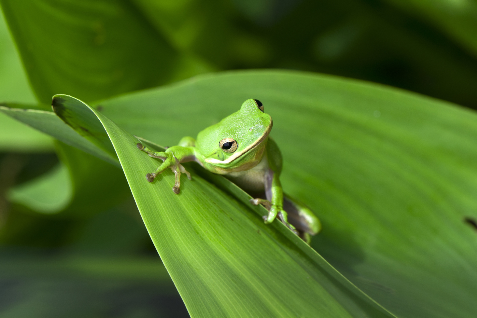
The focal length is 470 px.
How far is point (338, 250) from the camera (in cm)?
9.6
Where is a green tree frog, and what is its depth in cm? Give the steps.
Location: (242, 164)
Opposite edges: (137, 144), (320, 226)
Apparent size = sqrt((320 - 137)**2 + (226 - 144)**2) = 201 px
Physical size ~ 3.9 cm
Distance = focal length * physical size / apparent size = 470 * 3.9 / 201 = 9.1 cm
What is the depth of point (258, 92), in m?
0.107
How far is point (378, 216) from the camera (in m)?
0.100
